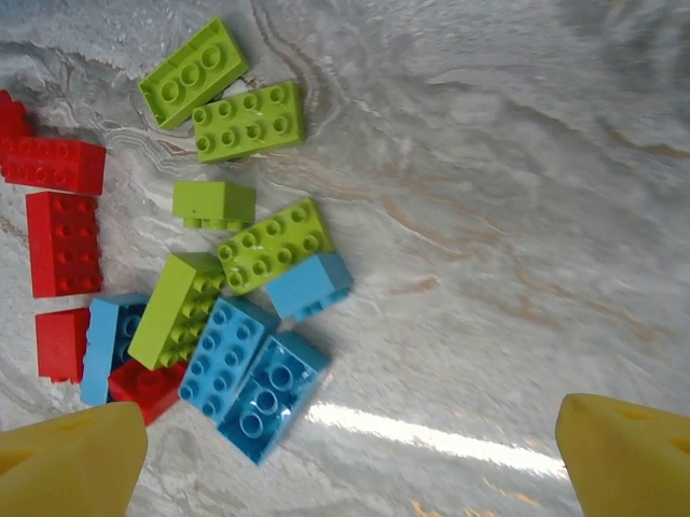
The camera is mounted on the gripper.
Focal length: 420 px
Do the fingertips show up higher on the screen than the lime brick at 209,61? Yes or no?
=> no
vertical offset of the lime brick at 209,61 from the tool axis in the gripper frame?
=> 72 mm up
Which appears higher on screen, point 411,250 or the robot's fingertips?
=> point 411,250
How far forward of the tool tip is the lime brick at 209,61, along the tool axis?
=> about 195 mm
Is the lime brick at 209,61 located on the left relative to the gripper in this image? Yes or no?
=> yes
